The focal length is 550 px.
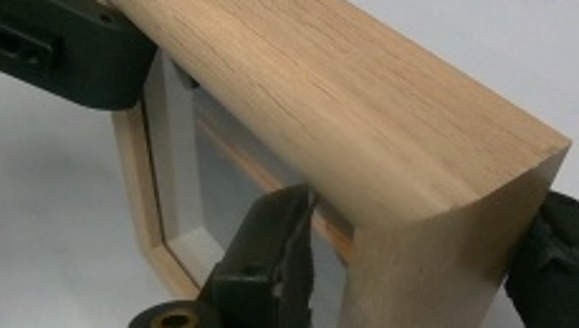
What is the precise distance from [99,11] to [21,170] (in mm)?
161

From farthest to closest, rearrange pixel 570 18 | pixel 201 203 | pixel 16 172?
pixel 570 18 → pixel 16 172 → pixel 201 203

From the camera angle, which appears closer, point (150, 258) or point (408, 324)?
point (408, 324)

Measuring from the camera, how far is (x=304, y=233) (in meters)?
0.08

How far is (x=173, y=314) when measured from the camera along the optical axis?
7.0 cm

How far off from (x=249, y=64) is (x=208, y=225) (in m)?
0.10

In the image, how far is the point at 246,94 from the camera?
0.09 metres

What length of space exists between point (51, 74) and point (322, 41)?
2.99 inches

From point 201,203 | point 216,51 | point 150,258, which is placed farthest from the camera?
point 150,258

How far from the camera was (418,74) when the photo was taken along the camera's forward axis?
8.3 centimetres

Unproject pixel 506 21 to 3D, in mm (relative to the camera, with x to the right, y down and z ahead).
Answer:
(121, -79, 299)

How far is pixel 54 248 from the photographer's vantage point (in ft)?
0.74

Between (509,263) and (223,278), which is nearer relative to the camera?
(223,278)

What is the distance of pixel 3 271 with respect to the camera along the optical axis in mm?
221

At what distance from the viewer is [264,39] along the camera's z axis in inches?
3.51

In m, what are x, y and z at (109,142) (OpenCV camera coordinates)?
(-0.081, -0.009, 0.266)

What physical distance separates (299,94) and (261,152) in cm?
2.4

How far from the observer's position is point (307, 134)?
7.7cm

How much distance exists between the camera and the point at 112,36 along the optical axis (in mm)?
125

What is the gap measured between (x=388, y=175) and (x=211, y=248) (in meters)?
0.12

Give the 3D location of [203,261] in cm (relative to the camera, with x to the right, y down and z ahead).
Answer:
(-2.8, 3.2, 18.4)

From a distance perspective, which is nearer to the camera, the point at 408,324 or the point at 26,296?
the point at 408,324

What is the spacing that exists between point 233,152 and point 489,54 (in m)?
0.20
